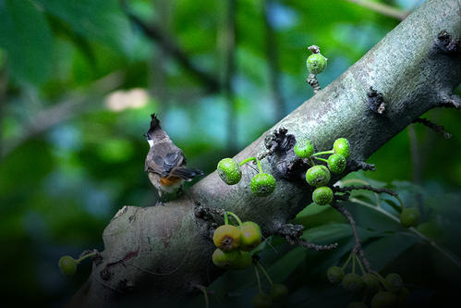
Input: Looking at the picture, what's the actual width of the green fruit at (227, 238)? (Unit: centimetres) A rough figure will do.
Output: Approximately 4 cm.
Input: What would the bump on bark at (285, 155) measure tip to tip? (Unit: centimetres) A rough figure will do.
Output: I'd put the bump on bark at (285, 155) at 8 cm.
Input: Tell me how far it is between the berry cluster at (370, 286) and the green fruit at (227, 238). (Unit: centimetres) A rough figure will do.
Output: My estimate is 20 cm.
Input: Give me the longest visible dimension of the small twig at (355, 232). (Unit: centimetres) A rough figure will do.
Output: I'd say 11 cm.
